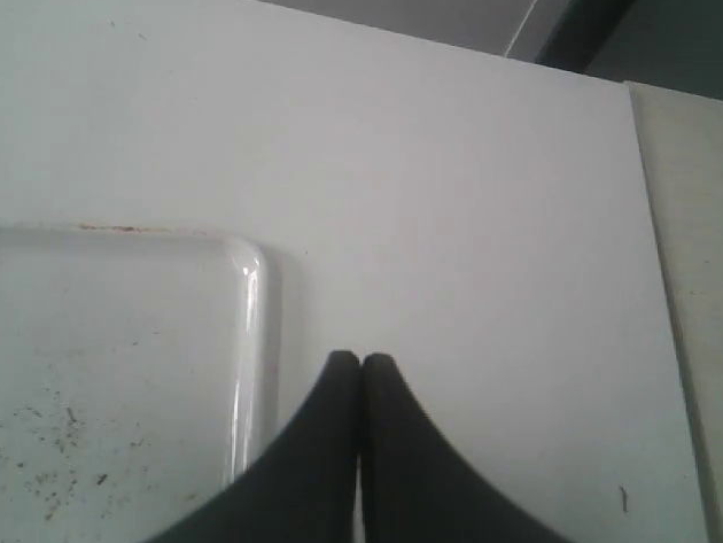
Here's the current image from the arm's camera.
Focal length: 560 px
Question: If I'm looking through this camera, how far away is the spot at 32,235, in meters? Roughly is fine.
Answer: 0.34

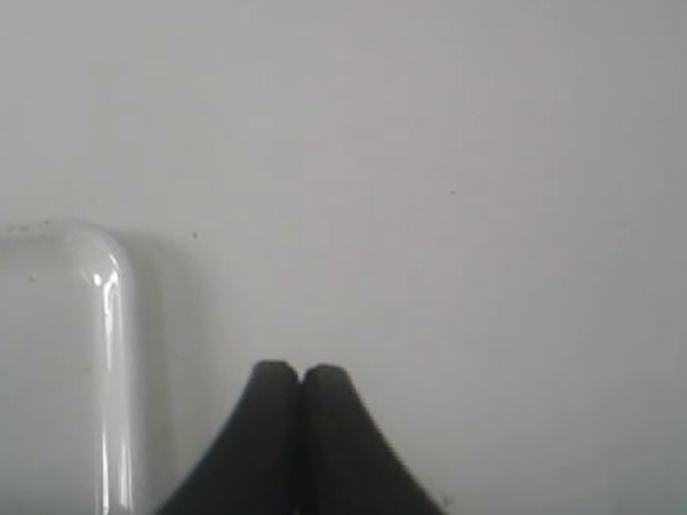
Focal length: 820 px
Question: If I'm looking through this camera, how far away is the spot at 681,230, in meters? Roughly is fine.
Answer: 0.36

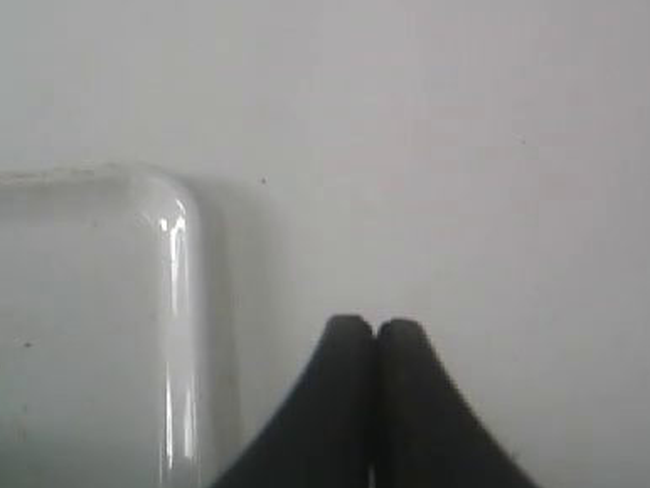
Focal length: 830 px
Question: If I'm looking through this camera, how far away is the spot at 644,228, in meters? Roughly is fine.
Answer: 0.33

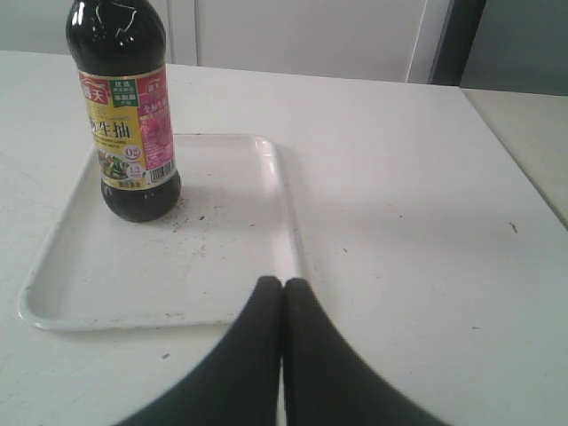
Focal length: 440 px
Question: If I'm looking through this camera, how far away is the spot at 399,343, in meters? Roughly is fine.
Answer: 0.30

